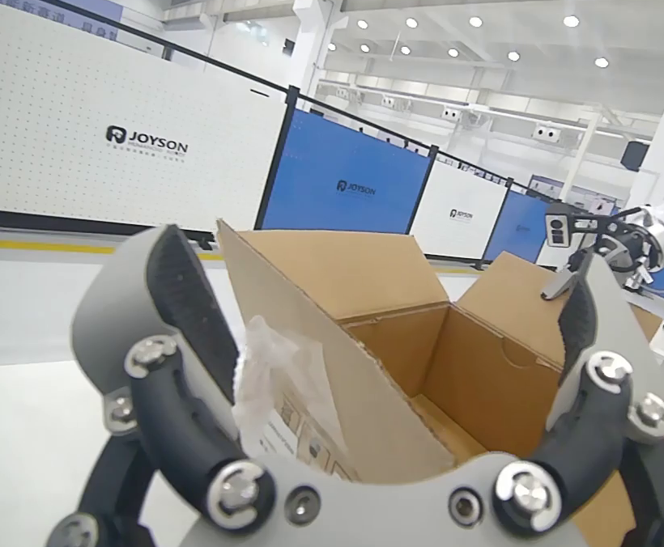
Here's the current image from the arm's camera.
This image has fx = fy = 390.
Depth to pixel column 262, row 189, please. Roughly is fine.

104 in

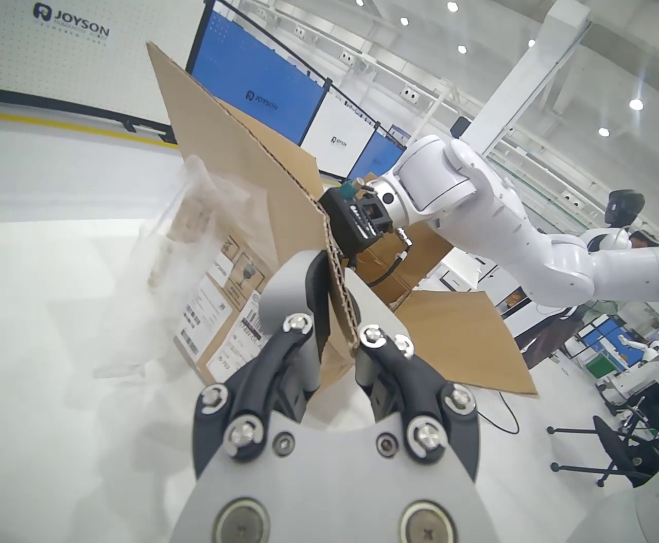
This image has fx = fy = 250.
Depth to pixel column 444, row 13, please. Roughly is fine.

253 in

